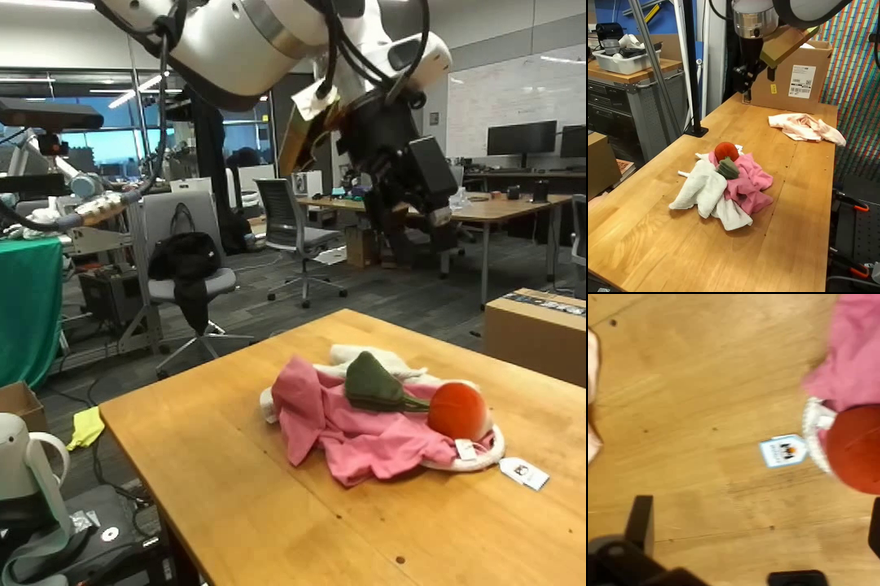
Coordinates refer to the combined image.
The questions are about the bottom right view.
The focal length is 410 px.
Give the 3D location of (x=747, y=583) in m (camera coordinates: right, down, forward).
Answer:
(0.018, 0.200, 0.565)

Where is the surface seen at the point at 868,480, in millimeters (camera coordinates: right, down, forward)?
(116, 35, 367)

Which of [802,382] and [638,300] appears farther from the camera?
[638,300]

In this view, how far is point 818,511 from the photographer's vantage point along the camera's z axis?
1.576 ft

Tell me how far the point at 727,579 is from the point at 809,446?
9.79 inches

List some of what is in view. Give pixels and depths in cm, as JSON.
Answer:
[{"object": "white paper tag", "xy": [782, 450], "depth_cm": 45.8}]

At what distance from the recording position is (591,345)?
0.46 metres

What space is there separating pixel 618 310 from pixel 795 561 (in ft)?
1.21

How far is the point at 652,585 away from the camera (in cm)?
8.9

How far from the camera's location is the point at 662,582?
0.09 meters

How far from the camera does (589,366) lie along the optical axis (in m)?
0.47

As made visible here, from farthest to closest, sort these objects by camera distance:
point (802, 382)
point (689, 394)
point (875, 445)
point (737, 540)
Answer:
1. point (737, 540)
2. point (689, 394)
3. point (802, 382)
4. point (875, 445)

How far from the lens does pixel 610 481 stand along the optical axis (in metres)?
0.56

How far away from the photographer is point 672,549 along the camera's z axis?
1.908ft

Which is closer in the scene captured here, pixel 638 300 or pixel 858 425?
pixel 858 425

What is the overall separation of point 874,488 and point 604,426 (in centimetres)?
33.3

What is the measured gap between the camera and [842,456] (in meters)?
0.37

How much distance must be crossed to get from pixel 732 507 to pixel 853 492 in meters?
0.15
